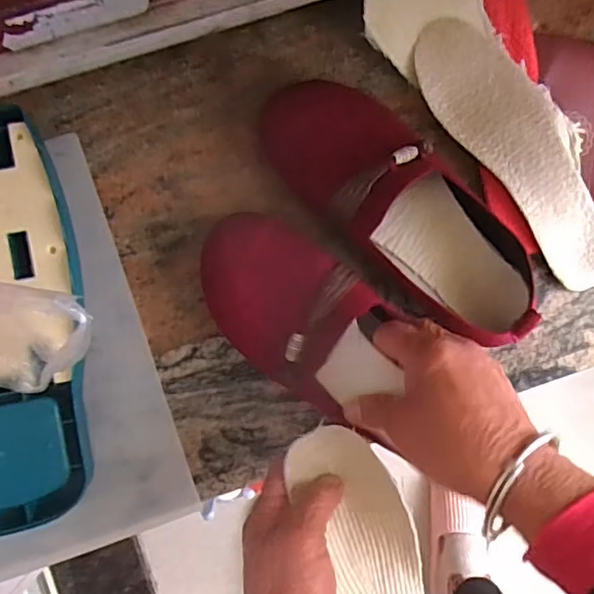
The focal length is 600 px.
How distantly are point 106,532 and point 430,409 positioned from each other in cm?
27.0

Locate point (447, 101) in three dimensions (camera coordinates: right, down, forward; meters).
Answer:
(0.112, -0.145, 0.443)

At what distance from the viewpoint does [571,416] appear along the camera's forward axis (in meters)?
0.984

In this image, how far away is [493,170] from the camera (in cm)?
43.6

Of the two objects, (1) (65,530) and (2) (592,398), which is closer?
(1) (65,530)

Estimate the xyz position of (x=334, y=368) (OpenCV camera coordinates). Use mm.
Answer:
(24, 46, 386)

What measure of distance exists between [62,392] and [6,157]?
0.537ft

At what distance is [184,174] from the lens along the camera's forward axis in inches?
17.63

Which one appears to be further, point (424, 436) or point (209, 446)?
point (209, 446)

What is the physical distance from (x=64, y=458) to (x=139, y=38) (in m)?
0.283

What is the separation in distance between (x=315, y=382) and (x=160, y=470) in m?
0.144

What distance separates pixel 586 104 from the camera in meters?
0.467

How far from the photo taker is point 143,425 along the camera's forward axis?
0.443m

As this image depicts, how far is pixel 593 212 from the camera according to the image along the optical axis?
452 mm

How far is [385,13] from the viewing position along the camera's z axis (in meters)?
0.414

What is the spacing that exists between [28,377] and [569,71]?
456 mm

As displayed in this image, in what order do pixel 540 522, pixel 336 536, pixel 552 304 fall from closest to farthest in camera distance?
pixel 540 522 → pixel 336 536 → pixel 552 304

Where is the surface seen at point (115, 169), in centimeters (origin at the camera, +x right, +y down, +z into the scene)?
(-13.7, -9.6, 44.9)

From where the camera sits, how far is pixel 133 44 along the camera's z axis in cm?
38.2

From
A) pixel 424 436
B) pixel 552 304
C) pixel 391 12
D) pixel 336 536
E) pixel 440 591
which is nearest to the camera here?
pixel 424 436

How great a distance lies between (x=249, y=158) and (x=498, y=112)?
0.189m

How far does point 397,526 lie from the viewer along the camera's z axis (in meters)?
0.362

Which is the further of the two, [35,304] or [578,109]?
[578,109]
